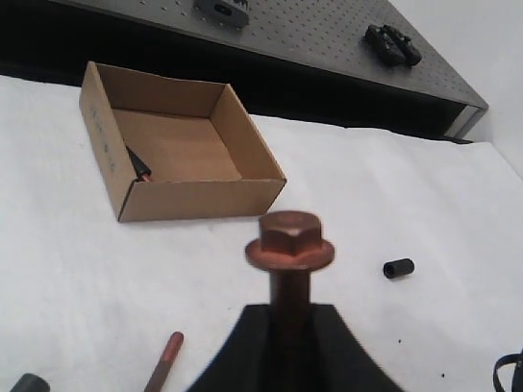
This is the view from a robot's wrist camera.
Side to side, the width of the box @ (182, 197) is about 158 millimeters.
Going straight from the copper bolt @ (289, 252) to the box @ (182, 197) covers 313 millimeters.
Looking through the camera, the copper bolt @ (289, 252) is about 99 millimeters away.
